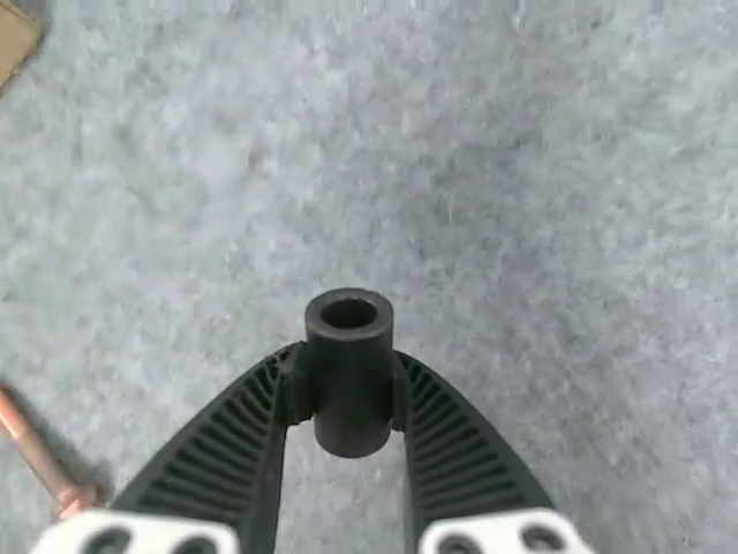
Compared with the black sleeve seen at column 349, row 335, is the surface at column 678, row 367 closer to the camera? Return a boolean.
False

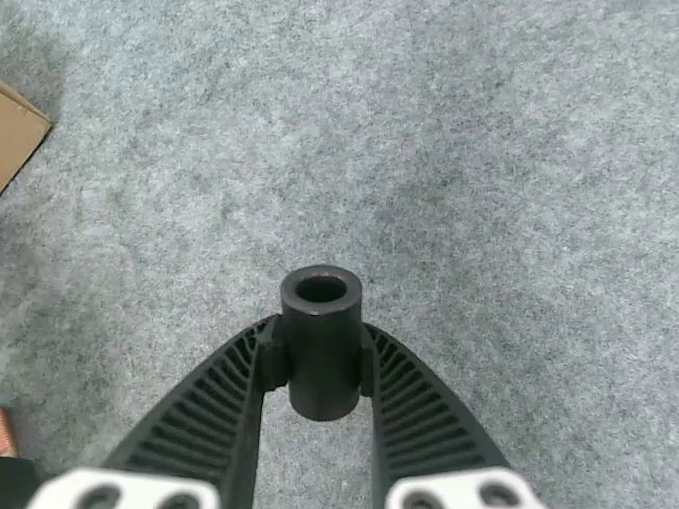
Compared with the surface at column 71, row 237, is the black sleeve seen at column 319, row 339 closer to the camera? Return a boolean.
True

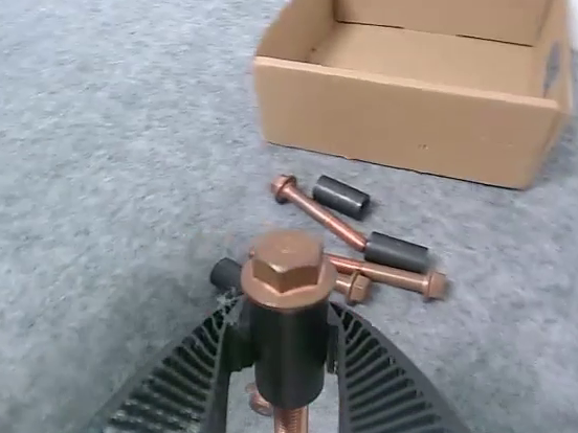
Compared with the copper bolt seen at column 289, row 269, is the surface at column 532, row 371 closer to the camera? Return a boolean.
False

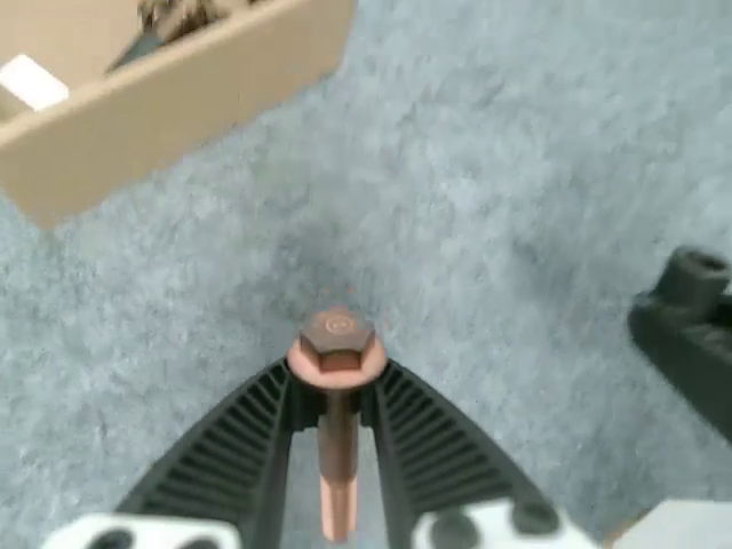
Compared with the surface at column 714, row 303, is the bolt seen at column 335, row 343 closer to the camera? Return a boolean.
True

